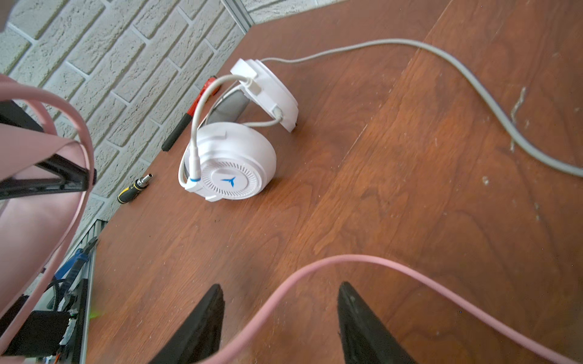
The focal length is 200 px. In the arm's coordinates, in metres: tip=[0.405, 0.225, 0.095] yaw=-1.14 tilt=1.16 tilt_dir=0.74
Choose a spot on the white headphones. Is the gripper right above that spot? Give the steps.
White headphones: pixel (227, 163)
Spot straight below the gripper: (343, 304)
Offset right in the image ≈ -0.071 m
Offset up in the image ≈ 0.113 m
Image right, in the arm's axes = (cos(yaw), sin(yaw)) = (cos(-1.14), sin(-1.14)) = (0.418, -0.909)
Image up, in the arm's axes = (-sin(yaw), cos(yaw)) = (0.909, 0.418)
Move = offset right · image right + offset up · image up = -0.071 · (0.418, -0.909) + 0.113 · (0.909, 0.418) = (0.073, 0.112) m
Target = tip + move = (0.405, 0.225) + (0.073, 0.112) = (0.478, 0.337) m
Distance to move = √(0.073² + 0.112²) = 0.134 m
Lined up (within 0.02 m)? 0.134 ≥ 0.02, so no
